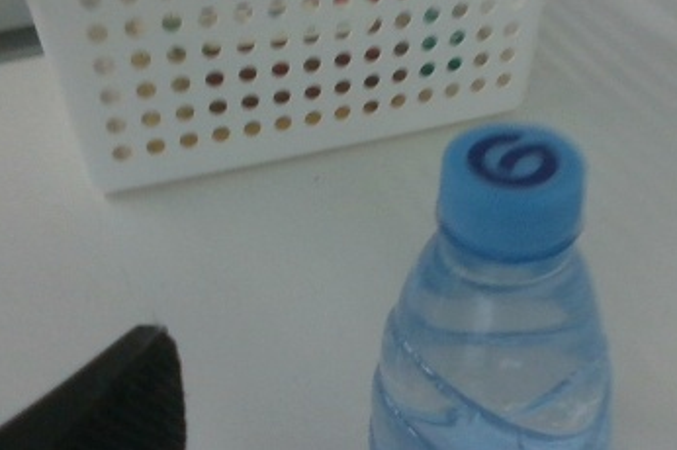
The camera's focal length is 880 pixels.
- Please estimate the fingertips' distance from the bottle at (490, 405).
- approx. 0.087 m
